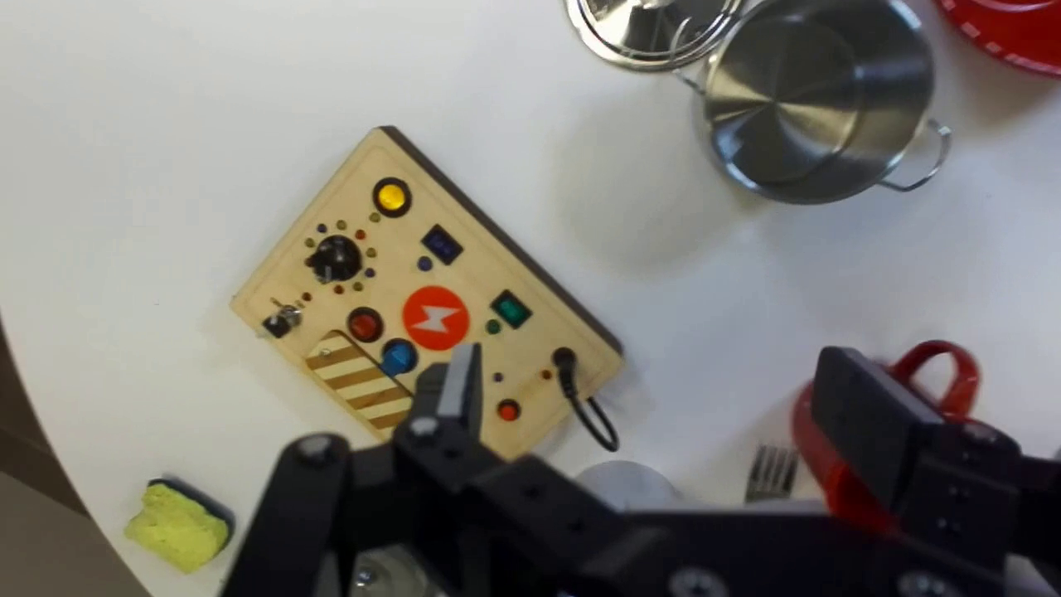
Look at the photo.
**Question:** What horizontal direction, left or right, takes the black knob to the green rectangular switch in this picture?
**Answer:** right

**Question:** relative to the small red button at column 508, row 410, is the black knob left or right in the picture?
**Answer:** left

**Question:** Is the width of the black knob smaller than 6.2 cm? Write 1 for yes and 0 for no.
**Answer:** 1

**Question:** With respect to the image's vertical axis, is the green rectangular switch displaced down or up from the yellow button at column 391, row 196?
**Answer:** down

